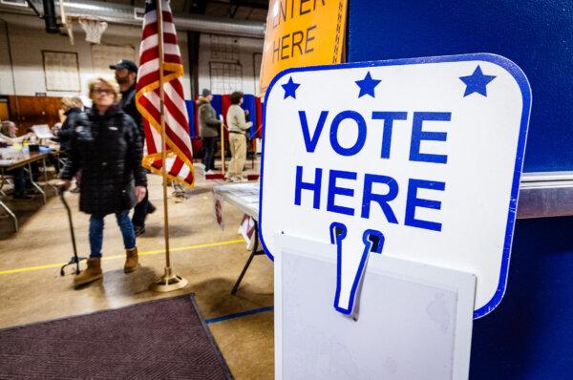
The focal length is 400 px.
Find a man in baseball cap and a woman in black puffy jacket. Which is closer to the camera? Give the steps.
Man in baseball cap: pixel (133, 111), depth ≈ 408.5 cm
Woman in black puffy jacket: pixel (106, 174), depth ≈ 326.4 cm
Comparison: 326.4 < 408.5
Closer to the camera: woman in black puffy jacket
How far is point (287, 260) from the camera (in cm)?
143.4
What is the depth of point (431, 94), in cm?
125.8
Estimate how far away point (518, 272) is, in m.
1.72
